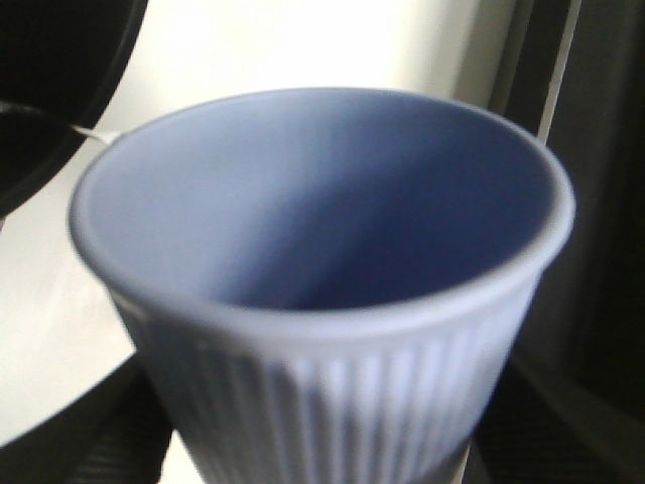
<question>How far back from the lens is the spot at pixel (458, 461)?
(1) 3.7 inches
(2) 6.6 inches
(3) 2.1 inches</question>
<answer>1</answer>
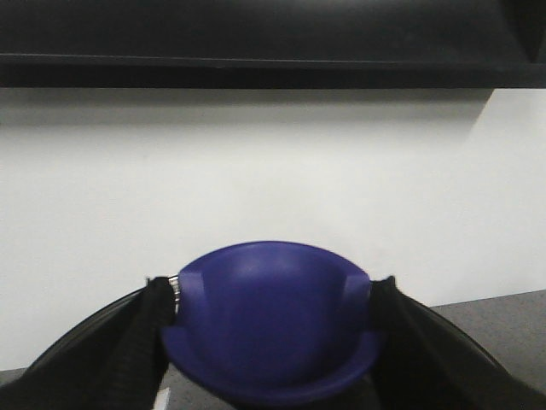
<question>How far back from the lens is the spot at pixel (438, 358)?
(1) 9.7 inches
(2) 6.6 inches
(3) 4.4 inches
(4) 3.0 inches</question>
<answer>4</answer>
